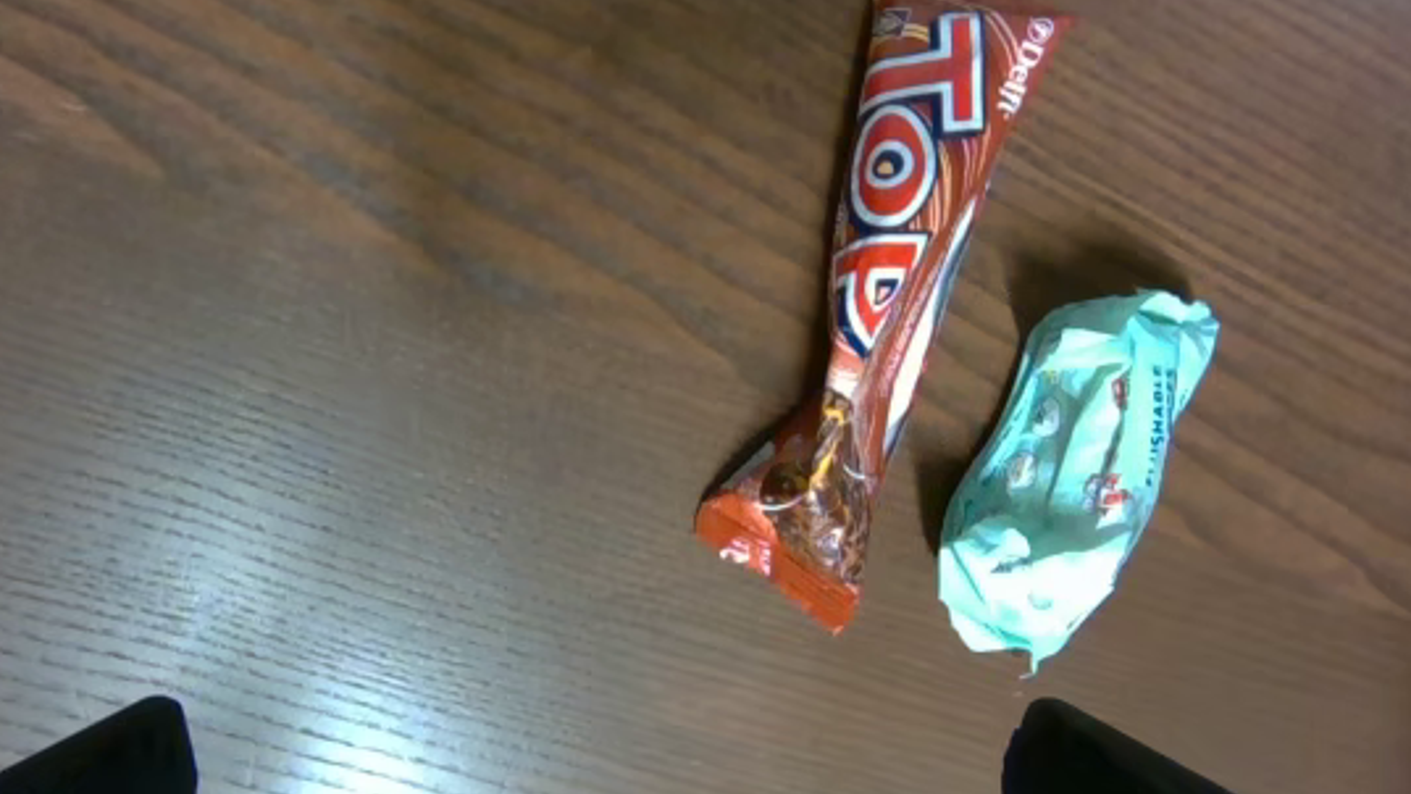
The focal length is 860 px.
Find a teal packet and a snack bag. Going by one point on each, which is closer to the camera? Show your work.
Teal packet: pixel (1049, 511), depth ~ 24.3 cm
Snack bag: pixel (963, 38), depth ~ 21.4 cm
Depths: 21.4 < 24.3
Closer: snack bag
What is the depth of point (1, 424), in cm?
21.9
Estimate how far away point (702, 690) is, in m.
0.271
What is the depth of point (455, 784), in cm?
26.2
